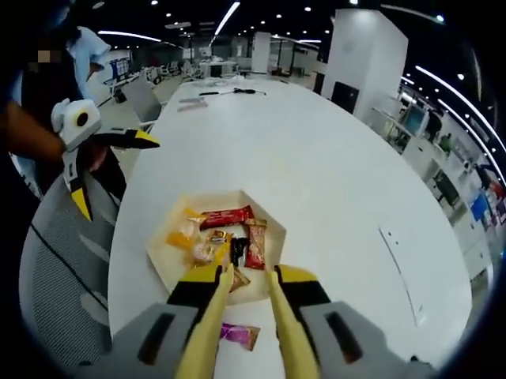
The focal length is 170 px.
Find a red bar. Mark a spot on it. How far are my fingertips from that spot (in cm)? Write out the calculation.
Where the fingertips would meet: pixel (263, 260), depth: about 12.8 cm
Red bar: pixel (226, 215), depth: about 27.8 cm
Ahead = object depth - fingertip depth = 27.8 - 12.8 = 15.0 cm
Right of the fingertips: about -5.1 cm
Down from the fingertips: about -1.7 cm
Straight-line distance = sqrt(ahead^2 + right^2 + down^2) = sqrt(15.0^2 + (-5.1)^2 + (-1.7)^2) = 15.9 cm
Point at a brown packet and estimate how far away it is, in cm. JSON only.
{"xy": [238, 279], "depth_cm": 20.8}
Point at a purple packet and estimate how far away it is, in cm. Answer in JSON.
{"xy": [238, 335], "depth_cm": 15.3}
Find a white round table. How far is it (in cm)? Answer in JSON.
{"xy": [331, 174], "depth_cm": 41.1}
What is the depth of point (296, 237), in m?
0.281
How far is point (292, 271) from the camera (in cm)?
9.2
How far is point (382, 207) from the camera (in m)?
0.345
